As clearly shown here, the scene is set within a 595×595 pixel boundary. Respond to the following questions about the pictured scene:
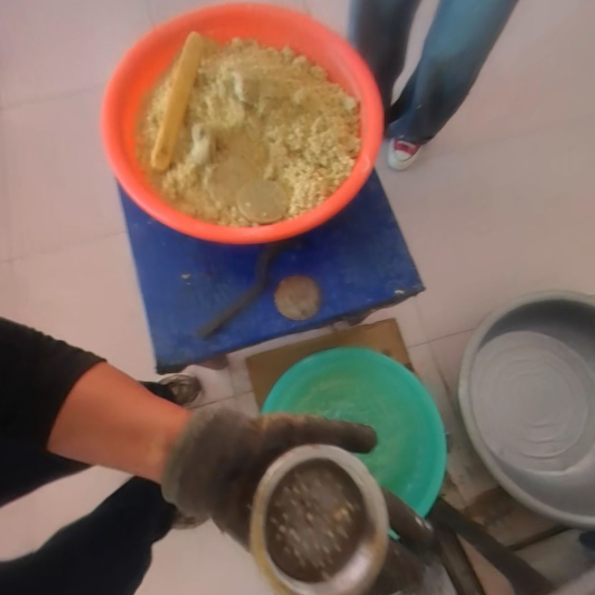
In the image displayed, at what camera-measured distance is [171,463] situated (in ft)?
1.003

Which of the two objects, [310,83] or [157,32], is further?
[310,83]

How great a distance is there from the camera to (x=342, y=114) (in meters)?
0.584

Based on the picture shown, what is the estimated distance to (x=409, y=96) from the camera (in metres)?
1.014

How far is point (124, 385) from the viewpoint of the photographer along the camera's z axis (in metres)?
0.324

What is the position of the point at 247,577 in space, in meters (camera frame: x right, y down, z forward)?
(-0.146, 0.809, 1.018)

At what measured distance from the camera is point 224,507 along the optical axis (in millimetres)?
291

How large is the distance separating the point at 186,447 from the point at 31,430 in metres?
0.164

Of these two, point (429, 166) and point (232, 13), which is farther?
point (429, 166)

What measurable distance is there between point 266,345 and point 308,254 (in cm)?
51.4

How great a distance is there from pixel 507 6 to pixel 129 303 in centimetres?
164.4

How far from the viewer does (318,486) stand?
0.290 m

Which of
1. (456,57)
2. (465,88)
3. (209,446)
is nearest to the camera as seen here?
(209,446)

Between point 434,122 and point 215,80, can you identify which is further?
point 434,122

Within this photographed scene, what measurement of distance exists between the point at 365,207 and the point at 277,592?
0.605 metres

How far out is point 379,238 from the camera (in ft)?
2.264

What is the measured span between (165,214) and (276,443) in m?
0.376

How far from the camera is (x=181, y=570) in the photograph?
1034 millimetres

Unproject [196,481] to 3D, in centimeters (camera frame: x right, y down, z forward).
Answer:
(-8.6, 15.6, 29.8)

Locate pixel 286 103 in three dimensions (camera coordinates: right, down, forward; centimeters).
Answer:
(-1.8, -30.4, 55.1)

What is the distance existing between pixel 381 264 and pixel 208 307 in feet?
1.111

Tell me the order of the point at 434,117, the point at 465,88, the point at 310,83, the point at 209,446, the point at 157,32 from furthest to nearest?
the point at 434,117
the point at 465,88
the point at 310,83
the point at 157,32
the point at 209,446

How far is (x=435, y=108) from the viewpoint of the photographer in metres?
1.017
